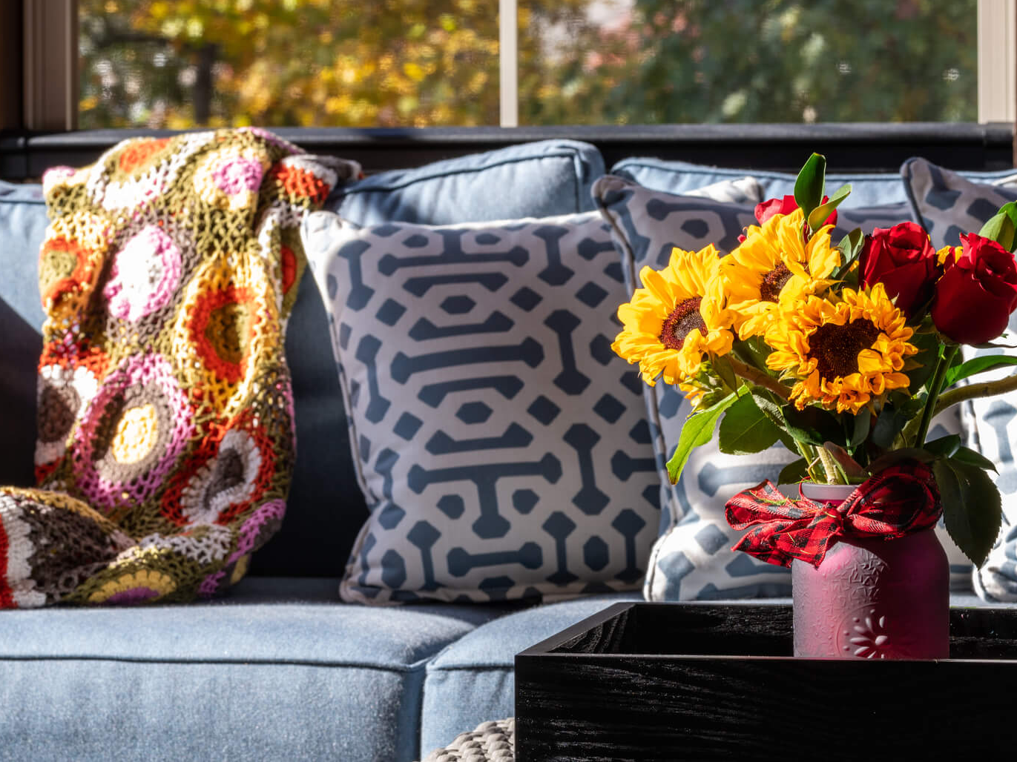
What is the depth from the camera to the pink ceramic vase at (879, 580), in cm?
339.2
